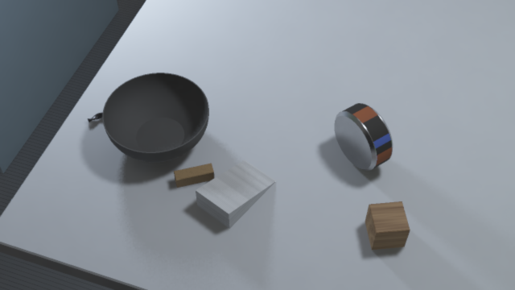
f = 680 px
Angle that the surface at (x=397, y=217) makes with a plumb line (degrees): 90°
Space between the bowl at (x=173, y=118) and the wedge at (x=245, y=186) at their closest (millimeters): 51 mm
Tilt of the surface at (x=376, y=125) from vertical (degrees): 67°
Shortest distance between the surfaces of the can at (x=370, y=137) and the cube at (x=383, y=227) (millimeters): 58 mm
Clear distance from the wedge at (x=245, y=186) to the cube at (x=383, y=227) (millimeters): 127 mm
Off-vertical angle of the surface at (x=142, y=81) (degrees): 7°
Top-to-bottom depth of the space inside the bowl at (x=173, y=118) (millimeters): 52 mm
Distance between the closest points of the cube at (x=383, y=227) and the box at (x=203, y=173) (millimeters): 202 mm
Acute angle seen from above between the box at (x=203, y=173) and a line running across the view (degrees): 15°
